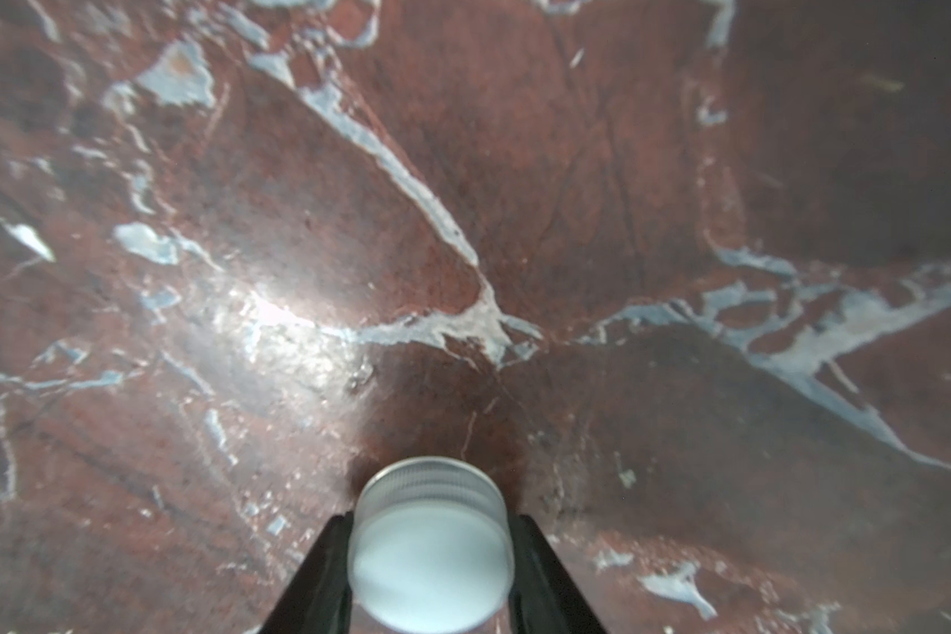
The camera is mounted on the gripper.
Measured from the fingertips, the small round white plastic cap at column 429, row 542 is 1.6 centimetres away.
